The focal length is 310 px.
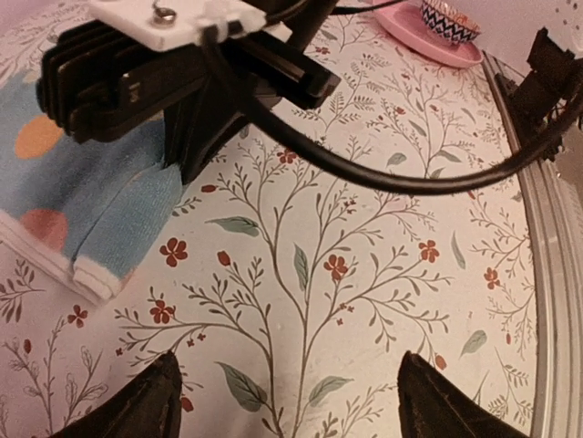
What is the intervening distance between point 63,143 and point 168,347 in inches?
6.07

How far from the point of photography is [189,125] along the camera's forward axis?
0.149 metres

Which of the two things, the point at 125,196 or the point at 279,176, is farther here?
the point at 279,176

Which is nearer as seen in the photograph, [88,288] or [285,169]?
[88,288]

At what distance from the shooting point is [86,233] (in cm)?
14.6

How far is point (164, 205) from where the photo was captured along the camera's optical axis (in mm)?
164

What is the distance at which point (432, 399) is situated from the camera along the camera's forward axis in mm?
67

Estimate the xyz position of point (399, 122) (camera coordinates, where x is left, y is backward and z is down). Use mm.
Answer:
(-105, -274, -87)

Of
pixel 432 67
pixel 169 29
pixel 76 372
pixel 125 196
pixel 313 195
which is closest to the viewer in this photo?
pixel 169 29

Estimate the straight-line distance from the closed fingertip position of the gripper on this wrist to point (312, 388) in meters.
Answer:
0.065

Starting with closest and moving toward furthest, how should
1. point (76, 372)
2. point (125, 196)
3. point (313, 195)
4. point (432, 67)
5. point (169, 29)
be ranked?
point (169, 29)
point (76, 372)
point (125, 196)
point (313, 195)
point (432, 67)

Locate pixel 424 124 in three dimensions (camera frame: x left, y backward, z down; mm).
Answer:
(-135, -283, -90)

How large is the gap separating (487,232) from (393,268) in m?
0.109

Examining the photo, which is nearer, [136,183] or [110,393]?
[110,393]

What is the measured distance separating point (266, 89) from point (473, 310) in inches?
7.65

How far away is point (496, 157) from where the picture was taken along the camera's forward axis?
288 mm

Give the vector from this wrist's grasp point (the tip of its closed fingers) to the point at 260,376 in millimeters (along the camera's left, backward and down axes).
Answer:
(15, -49, 30)

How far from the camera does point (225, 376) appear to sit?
0.140 m

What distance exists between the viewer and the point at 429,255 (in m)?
0.202

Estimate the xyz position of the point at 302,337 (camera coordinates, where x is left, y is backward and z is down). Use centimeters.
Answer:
(-0.7, -15.8, 6.6)

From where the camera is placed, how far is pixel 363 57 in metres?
0.332

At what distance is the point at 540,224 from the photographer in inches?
9.85

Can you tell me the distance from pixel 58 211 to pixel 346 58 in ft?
1.045

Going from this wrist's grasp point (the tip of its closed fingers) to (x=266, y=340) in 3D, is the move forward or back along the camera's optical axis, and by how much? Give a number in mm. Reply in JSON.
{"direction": "forward", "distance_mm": 60}

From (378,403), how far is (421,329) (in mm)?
54

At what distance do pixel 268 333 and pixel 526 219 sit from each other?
27.0 centimetres

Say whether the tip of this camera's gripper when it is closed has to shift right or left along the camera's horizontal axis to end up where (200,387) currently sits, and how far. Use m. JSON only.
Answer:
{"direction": "left", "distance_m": 0.044}
